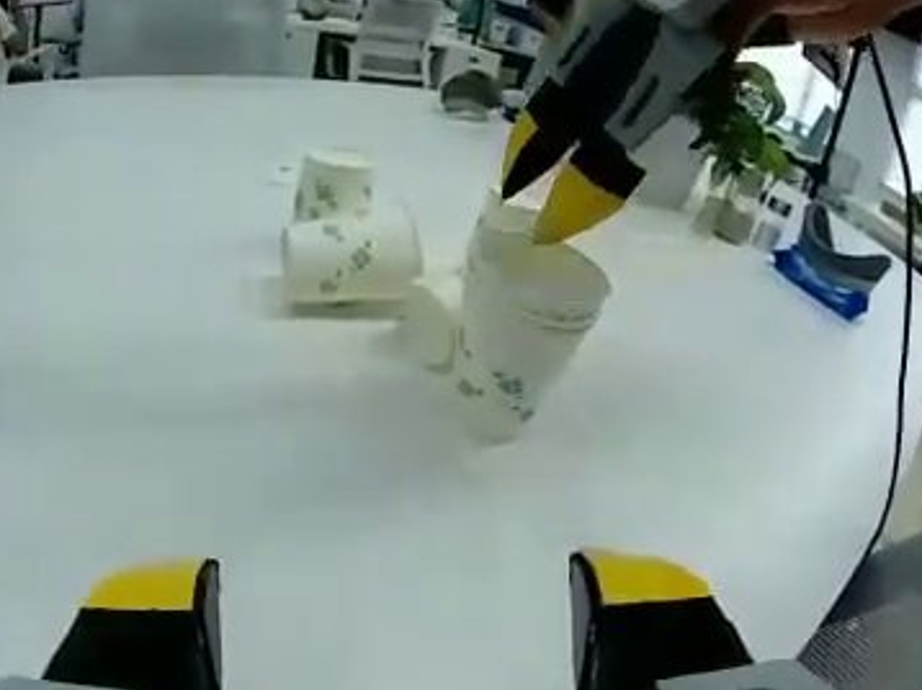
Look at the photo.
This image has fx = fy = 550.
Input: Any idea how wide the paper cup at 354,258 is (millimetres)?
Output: 56 millimetres
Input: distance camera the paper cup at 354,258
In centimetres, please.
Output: 34.9 centimetres
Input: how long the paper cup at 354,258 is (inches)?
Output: 3.5 inches
